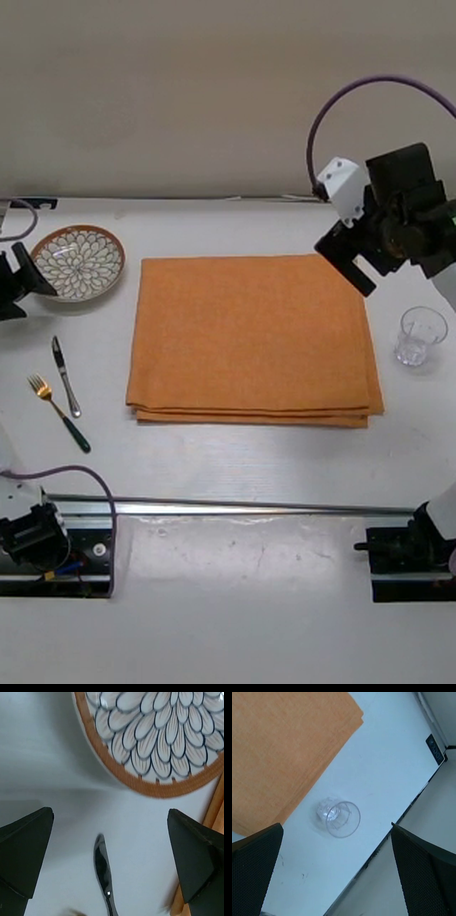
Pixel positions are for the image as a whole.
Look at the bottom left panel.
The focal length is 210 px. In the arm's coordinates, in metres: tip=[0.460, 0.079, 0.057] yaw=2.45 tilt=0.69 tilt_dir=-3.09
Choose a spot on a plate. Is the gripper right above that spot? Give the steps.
Plate: at (174, 718)
Spot straight below the gripper: (85, 791)
Error right in the image ≈ 0.085 m
Error up in the image ≈ 0.056 m
Image right, in the arm's axes = (cos(yaw), sin(yaw)) = (cos(2.45), sin(2.45)) = (-0.770, 0.638)
Image up, in the arm's axes = (-sin(yaw), cos(yaw)) = (-0.638, -0.770)
Move = error right * image right + error up * image up = 0.085 * (-0.770, 0.638) + 0.056 * (-0.638, -0.770) = (-0.101, 0.011) m
Target = tip + move = (0.460, 0.079) + (-0.101, 0.011) = (0.359, 0.090) m
Length of the move = sqrt((-0.101)^2 + 0.011^2) = 0.102 m
Lined up (within 0.02 m)? 0.102 >= 0.02, so no
